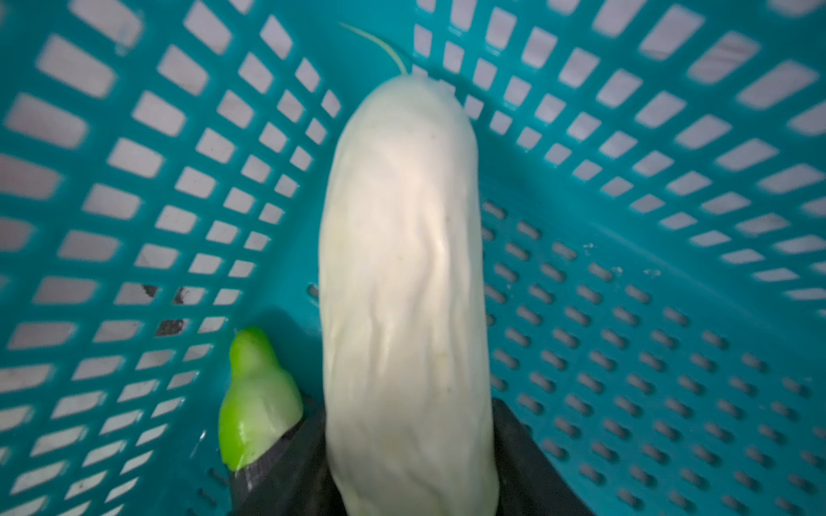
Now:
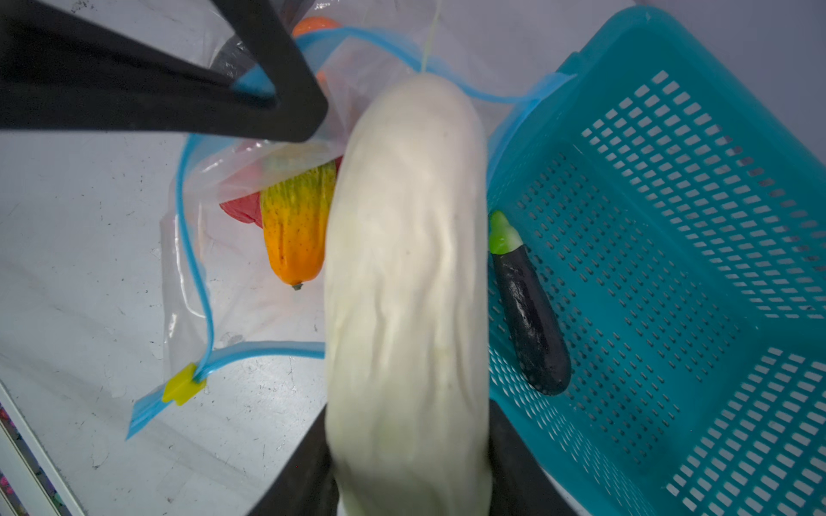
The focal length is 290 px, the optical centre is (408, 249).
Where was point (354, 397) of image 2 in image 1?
moved
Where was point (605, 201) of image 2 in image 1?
[529, 237]
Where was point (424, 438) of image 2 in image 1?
moved
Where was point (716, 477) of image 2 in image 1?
out of view
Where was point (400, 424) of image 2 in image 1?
moved
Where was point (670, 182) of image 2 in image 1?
[696, 158]
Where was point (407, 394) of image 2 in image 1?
moved
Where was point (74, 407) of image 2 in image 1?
out of view
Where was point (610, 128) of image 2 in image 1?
[452, 41]
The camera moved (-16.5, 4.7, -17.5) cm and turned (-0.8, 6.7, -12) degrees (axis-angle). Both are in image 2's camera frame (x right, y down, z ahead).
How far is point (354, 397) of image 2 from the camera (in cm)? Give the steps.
In image 1: it moved, so can't triangulate
Depth: about 6.5 cm
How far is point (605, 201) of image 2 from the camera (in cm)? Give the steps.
In image 1: (529, 237)
Lens distortion: small
Corrected for the turn = (529, 237) rotated by (0.8, -6.7, 12) degrees = (491, 254)
Parallax in x = 491 - 605 = -114 px
Pixels from centre = 491 - 408 = 83 px
Depth = (focal length * move right - pixels from centre * move ahead) / parallax = (290 * (-16.5) - 83 * (-17.5)) / (-114) = (-4785 - (-1452.5)) / (-114) = -3332.5 / (-114) = 29.2 cm
